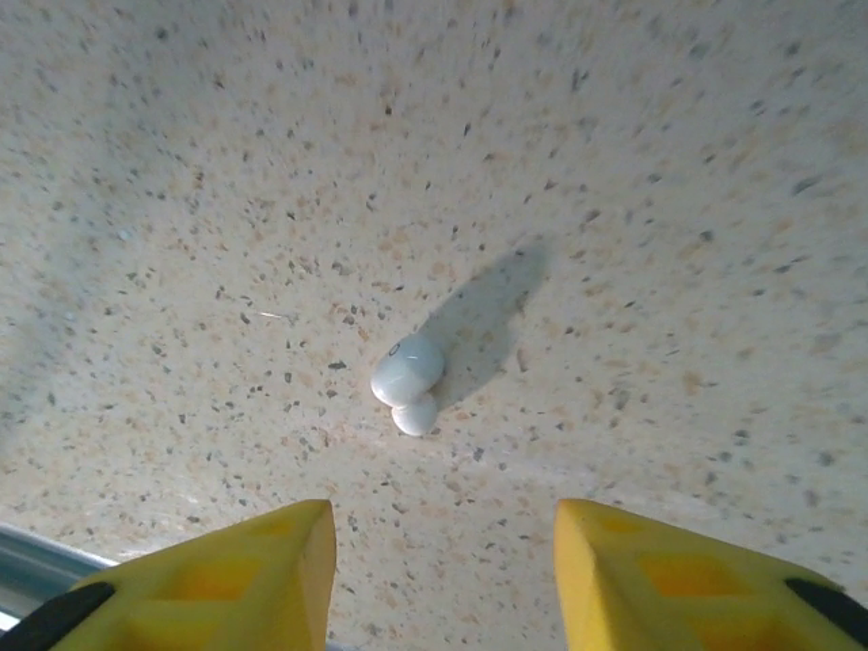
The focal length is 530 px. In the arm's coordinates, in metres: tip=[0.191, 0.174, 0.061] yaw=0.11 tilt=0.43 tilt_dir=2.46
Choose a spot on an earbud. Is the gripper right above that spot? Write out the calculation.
Earbud: at (407, 370)
Where the gripper would land: (504, 428)
Gap right in the image ≈ -0.022 m
Gap up in the image ≈ 0.018 m
Image right, in the arm's axes = (cos(yaw), sin(yaw)) = (cos(0.11), sin(0.11)) = (0.994, 0.110)
Image up, in the arm's axes = (-sin(yaw), cos(yaw)) = (-0.110, 0.994)
Move = gap right × image right + gap up × image up = -0.022 × (0.994, 0.110) + 0.018 × (-0.110, 0.994) = (-0.024, 0.015) m
Goal = tip + move = (0.191, 0.174) + (-0.024, 0.015) = (0.167, 0.189) m
Length of the move = √((-0.024)² + 0.015²) = 0.028 m
Lined up (within 0.02 m)? 0.028 ≥ 0.02, so no
